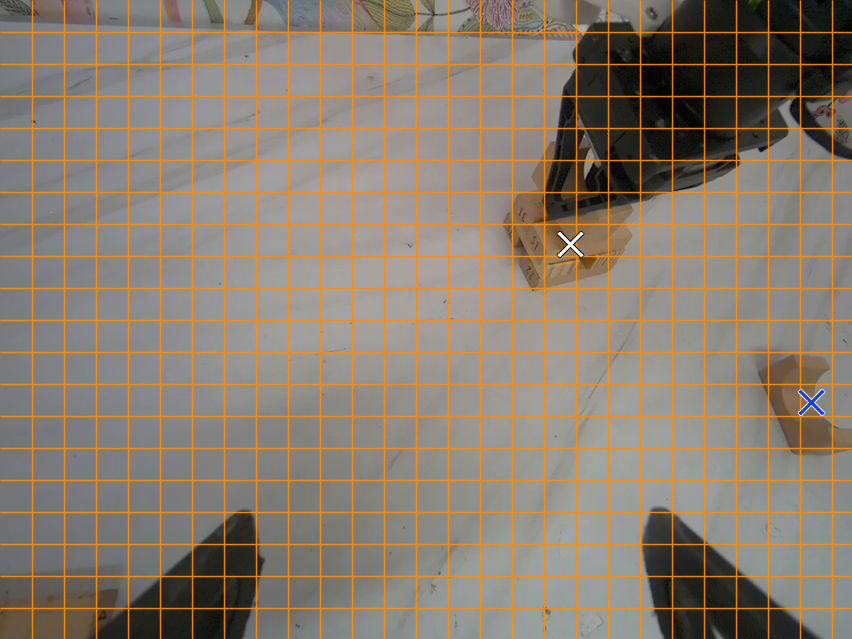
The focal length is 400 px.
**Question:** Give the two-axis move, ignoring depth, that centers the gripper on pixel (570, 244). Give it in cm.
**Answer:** right by 8.5 cm / up by 0.3 cm

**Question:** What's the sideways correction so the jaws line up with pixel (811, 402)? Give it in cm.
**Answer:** right by 26.3 cm

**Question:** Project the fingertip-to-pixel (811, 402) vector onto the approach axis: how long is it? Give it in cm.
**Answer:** 16.3 cm

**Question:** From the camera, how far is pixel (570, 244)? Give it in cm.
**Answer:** 27.3 cm

